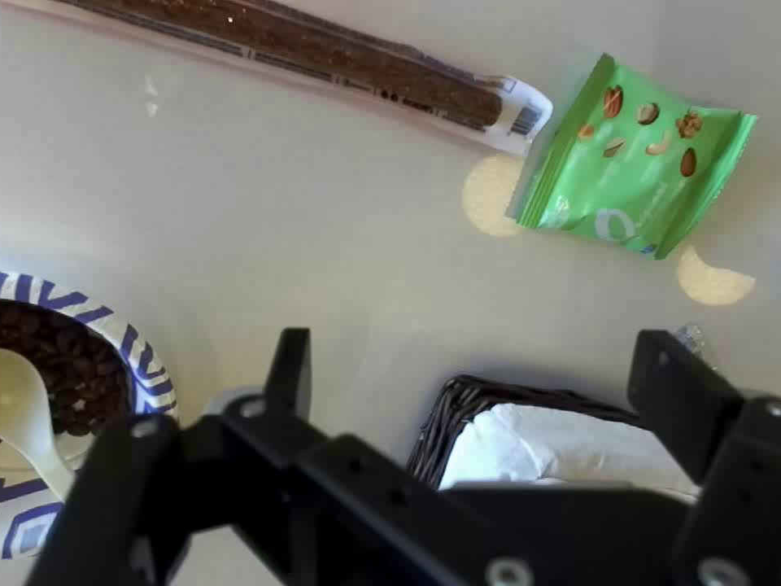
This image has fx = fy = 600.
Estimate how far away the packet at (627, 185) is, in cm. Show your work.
True size ≈ 7.9 cm
Edge pixels: (605, 240), (667, 92)
Apparent size = √((667 - 605)² + (240 - 92)²) = 160 px
Depth = focal length × true size / apparent size = 600 × 7.9 / 160 = 29.6 cm
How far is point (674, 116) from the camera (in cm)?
29.7
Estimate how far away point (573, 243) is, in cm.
33.8
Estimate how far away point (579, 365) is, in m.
0.376
